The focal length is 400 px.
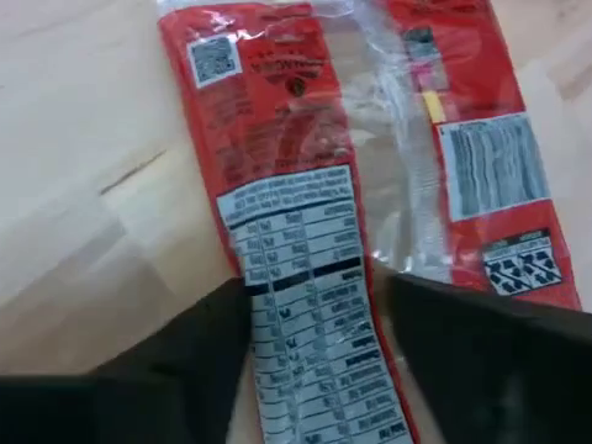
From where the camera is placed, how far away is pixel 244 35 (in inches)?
3.74

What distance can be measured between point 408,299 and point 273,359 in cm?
3.5

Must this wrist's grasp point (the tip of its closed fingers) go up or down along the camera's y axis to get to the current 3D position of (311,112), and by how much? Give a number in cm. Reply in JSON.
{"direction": "up", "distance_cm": 4.7}

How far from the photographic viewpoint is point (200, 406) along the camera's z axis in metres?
0.071

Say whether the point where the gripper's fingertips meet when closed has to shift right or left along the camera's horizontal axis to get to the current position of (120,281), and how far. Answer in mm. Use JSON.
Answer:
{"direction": "left", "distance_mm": 49}

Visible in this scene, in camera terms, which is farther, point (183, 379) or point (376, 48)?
point (376, 48)

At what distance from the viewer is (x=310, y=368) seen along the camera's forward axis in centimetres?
9.6

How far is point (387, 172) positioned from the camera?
0.103 meters

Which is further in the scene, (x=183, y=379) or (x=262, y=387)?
(x=262, y=387)

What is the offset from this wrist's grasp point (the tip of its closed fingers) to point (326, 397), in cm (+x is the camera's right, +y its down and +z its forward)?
(0.2, 2.3, -1.3)

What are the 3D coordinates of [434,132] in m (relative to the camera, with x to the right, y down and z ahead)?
(0.036, -0.023, 0.105)

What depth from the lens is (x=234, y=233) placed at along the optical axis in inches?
3.74

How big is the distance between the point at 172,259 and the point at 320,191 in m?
0.040

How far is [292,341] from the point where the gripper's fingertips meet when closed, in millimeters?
17

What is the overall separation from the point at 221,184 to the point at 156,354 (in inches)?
1.70

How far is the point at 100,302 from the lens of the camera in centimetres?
9.6

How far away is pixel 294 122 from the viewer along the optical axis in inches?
3.81

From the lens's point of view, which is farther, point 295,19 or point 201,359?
point 295,19

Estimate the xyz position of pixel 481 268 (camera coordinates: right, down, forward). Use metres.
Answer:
(0.048, 0.012, 0.105)

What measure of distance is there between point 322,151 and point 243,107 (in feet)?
0.071

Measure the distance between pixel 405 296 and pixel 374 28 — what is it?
6.9 centimetres

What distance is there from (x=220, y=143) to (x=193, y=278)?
3.3 centimetres

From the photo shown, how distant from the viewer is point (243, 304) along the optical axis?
96mm

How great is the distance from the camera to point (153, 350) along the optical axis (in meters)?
0.068

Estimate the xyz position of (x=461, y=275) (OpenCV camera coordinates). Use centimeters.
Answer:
(4.3, 1.4, 10.5)
